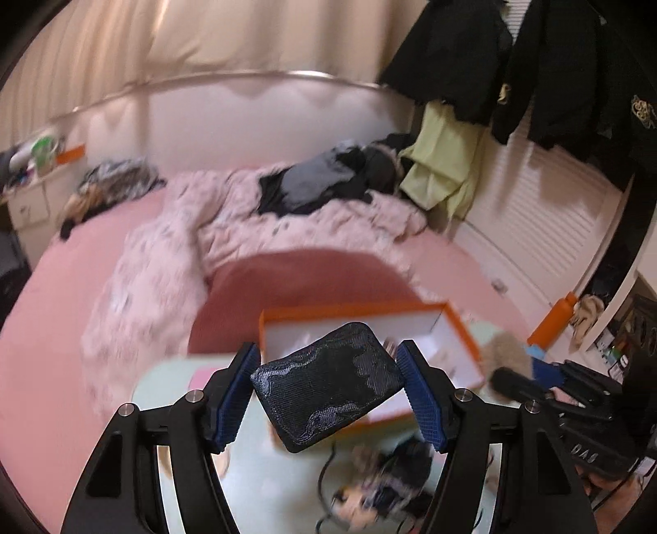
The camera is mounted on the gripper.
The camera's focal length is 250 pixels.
Q1. Check which of the point at (481, 406) and the dark blue flat pouch near (326, 386) is farther from the camera.
[A] the point at (481, 406) [B] the dark blue flat pouch near (326, 386)
A1. B

Q2. dist the orange box near (460, 324) to the dark blue flat pouch near (326, 386)?
[A] 12.9 cm [B] 25.1 cm
A2. B

Q3. Tell which is farther away: the pink duvet near (246, 230) or the orange box near (460, 324).
[A] the orange box [B] the pink duvet
A3. B

Q4. Estimate the true distance between the point at (203, 385) and the point at (481, 406).
[A] 26.9 cm [B] 17.3 cm
A4. A

